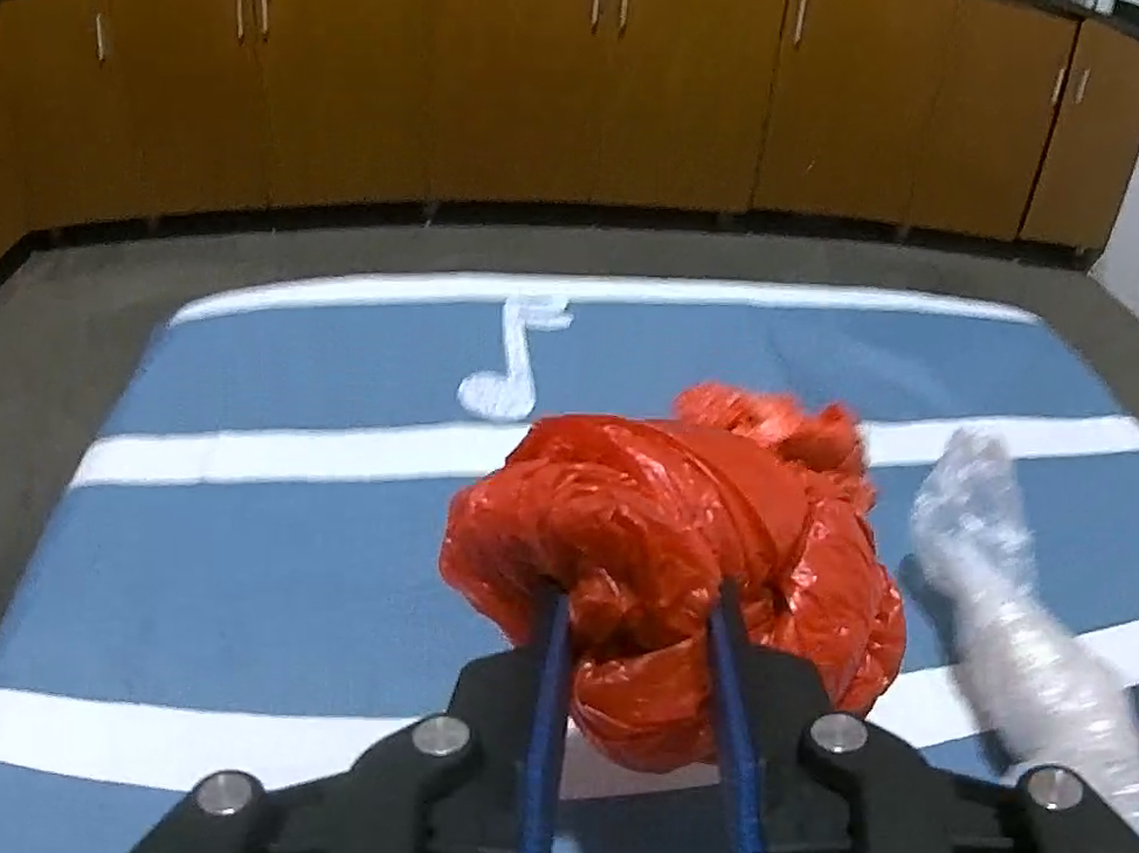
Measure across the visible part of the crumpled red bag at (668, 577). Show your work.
True span ≈ 6.4 cm
Opposite edges: (629, 418), (714, 760)
Span in the image = √((714 − 629)² + (760 − 418)²) = 352 px
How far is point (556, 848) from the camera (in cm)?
16.4
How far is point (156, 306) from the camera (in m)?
1.216
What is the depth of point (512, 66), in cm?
134.5
